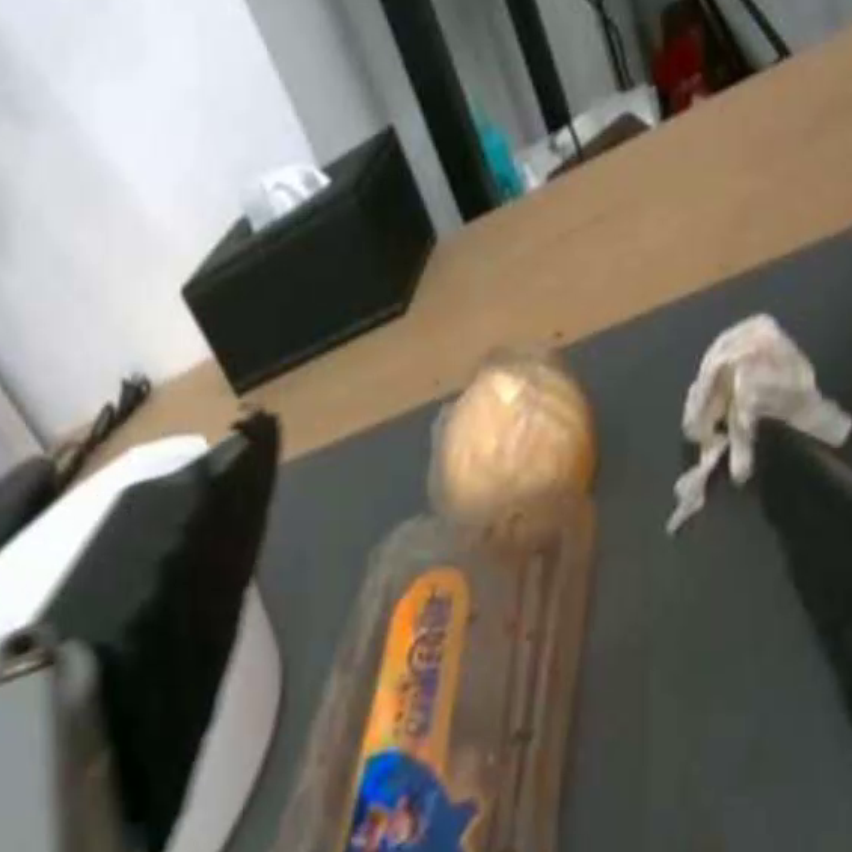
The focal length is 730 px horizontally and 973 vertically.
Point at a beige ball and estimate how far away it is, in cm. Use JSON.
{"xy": [517, 435], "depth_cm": 33.9}
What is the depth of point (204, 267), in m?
0.695
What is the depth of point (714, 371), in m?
0.302
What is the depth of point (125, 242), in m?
0.827
